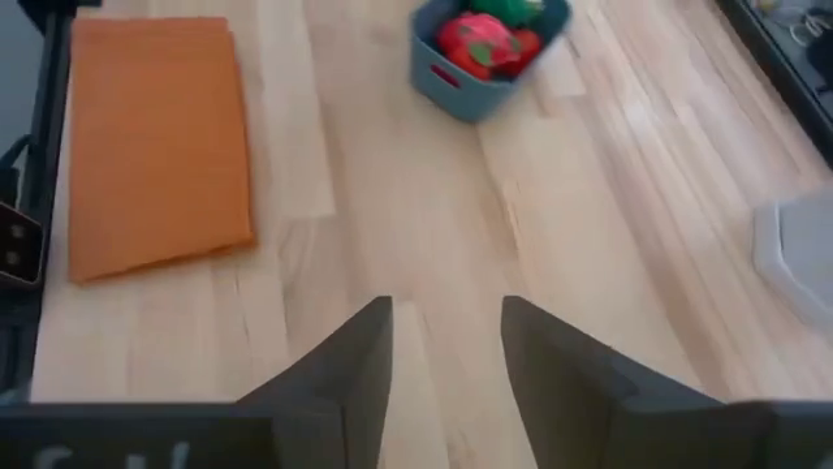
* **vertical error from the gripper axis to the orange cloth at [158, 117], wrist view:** up: 29 mm
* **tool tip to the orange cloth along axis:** 239 mm
